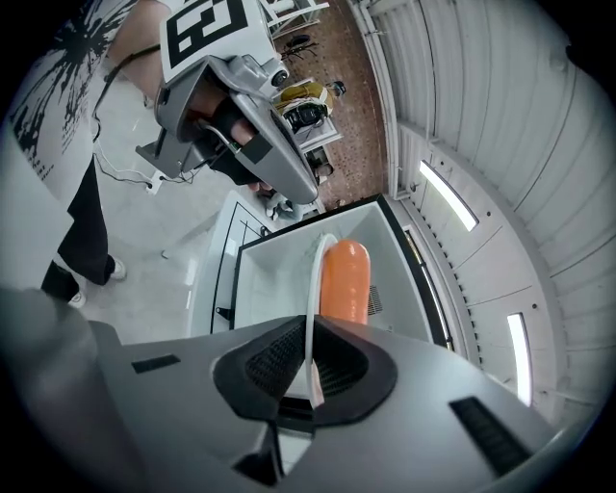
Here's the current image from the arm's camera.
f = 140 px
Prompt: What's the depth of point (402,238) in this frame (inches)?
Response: 10.3 inches

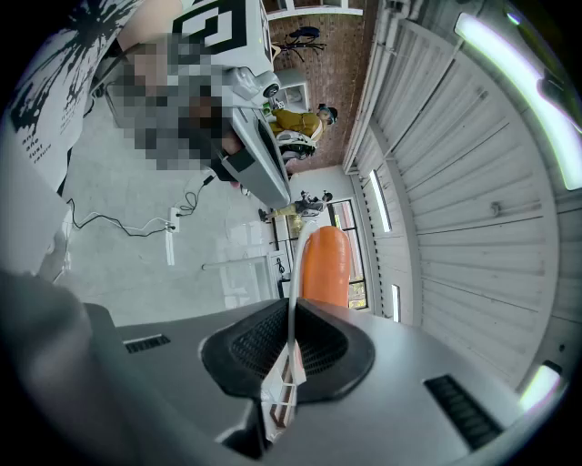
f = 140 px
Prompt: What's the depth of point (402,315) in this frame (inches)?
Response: 89.4 inches

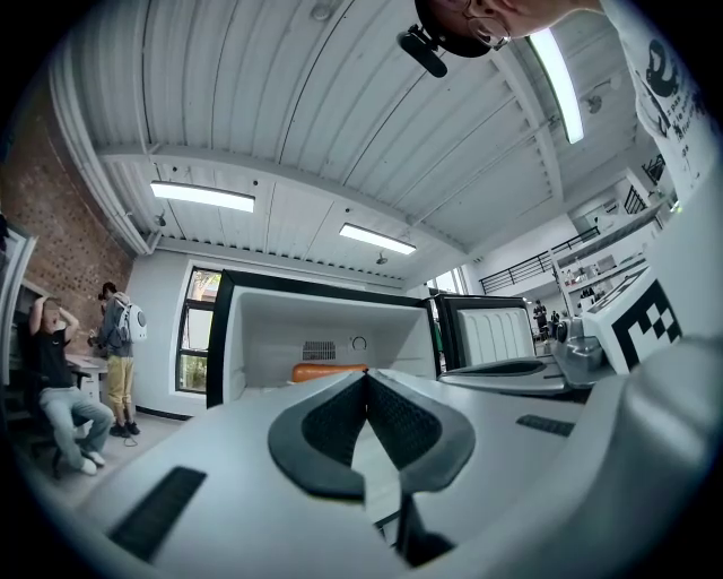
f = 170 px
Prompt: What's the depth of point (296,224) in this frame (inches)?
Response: 89.9 inches

